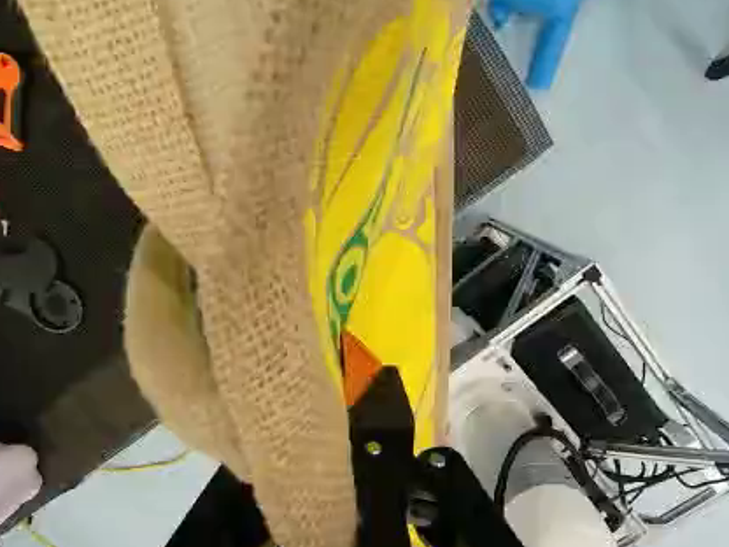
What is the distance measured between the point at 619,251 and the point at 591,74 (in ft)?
1.612

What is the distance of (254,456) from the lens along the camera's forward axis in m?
0.081

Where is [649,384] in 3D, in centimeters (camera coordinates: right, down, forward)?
(49.4, 19.4, 74.6)

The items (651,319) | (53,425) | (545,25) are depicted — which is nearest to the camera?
(53,425)

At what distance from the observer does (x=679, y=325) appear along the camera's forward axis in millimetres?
1308

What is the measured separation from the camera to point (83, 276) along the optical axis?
0.520 m

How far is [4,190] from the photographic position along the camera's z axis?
1.585 feet

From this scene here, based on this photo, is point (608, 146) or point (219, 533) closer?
point (219, 533)

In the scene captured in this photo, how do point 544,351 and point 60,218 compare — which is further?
point 544,351

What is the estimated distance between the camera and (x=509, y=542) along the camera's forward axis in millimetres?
100

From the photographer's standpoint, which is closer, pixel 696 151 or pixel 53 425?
pixel 53 425

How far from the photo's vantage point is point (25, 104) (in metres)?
0.457

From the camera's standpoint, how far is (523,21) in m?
1.057

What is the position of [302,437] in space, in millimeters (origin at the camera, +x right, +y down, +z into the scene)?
(-13, 34, 86)

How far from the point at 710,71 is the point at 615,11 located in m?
0.297

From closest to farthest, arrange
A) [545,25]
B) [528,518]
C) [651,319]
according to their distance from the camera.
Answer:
[528,518]
[545,25]
[651,319]

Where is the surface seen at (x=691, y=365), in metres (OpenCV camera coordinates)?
(1.021, 0.289, 1.348)

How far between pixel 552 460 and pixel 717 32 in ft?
3.941

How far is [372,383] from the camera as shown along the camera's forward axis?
0.507 feet

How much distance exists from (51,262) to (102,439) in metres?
0.276

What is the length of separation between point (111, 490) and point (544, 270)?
1.594m

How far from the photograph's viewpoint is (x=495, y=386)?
26.49 inches

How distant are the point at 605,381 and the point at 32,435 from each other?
3.010 ft
